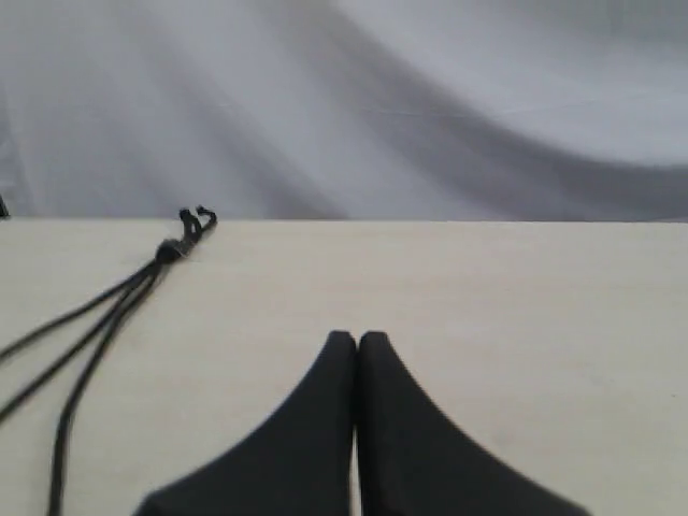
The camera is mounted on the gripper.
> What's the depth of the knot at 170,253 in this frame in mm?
around 631 mm
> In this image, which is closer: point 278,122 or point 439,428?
point 439,428
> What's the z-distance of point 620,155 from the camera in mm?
around 846 mm
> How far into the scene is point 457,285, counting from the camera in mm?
around 556 mm
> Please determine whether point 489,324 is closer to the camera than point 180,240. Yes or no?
yes
